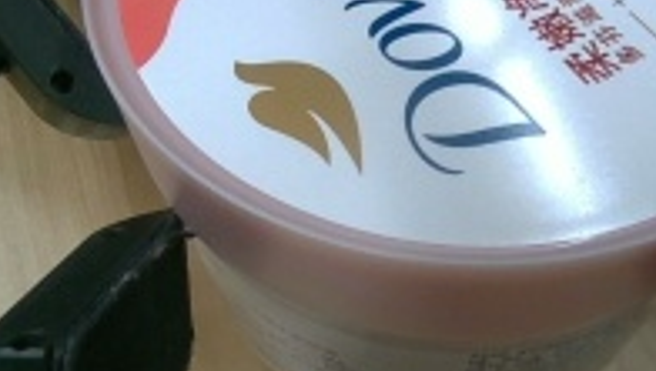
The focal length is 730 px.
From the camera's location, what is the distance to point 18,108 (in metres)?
0.215

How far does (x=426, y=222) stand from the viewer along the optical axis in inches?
2.53

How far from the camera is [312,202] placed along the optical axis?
0.216 ft

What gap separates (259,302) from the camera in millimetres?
87

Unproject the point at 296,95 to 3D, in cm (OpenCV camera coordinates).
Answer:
(-0.3, -0.9, 7.2)

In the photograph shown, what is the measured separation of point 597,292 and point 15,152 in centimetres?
17.9

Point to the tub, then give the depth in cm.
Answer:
[456, 71], 7.3 cm

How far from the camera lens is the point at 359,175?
6.7 cm

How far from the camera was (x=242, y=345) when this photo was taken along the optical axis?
17.5 cm

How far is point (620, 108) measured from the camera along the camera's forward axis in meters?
0.069

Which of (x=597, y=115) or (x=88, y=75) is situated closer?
(x=597, y=115)

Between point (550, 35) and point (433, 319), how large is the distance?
31 millimetres

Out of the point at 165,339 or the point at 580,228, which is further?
the point at 165,339

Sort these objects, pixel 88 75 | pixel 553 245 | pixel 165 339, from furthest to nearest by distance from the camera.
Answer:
pixel 88 75
pixel 165 339
pixel 553 245

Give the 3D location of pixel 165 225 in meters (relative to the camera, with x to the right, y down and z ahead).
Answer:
(-0.019, 0.005, 0.086)

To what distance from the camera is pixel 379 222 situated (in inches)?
2.54

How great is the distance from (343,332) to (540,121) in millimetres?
31
